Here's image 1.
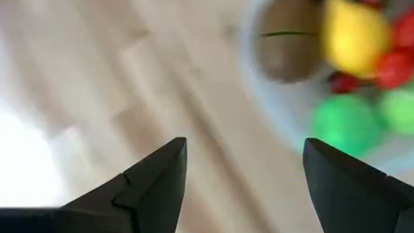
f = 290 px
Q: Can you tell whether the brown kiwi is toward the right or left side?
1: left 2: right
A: 2
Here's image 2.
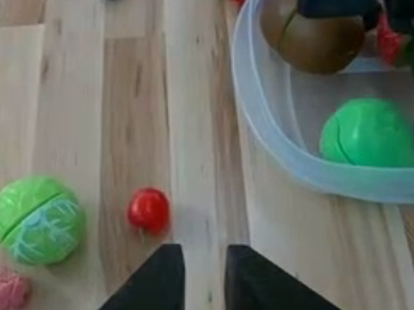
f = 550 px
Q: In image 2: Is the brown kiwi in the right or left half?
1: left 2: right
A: 2
